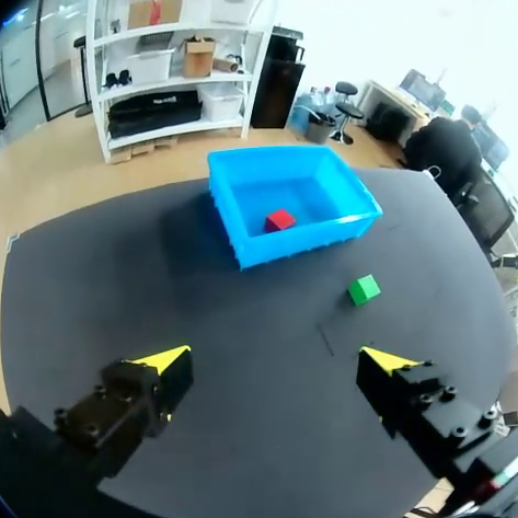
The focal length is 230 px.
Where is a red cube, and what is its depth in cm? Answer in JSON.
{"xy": [279, 220], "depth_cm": 31.0}
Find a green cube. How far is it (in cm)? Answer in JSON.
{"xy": [365, 288], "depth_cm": 29.5}
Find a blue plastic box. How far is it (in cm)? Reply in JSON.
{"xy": [309, 182], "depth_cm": 41.5}
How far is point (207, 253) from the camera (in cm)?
30.1
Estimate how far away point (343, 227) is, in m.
0.310
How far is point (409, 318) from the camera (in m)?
0.325
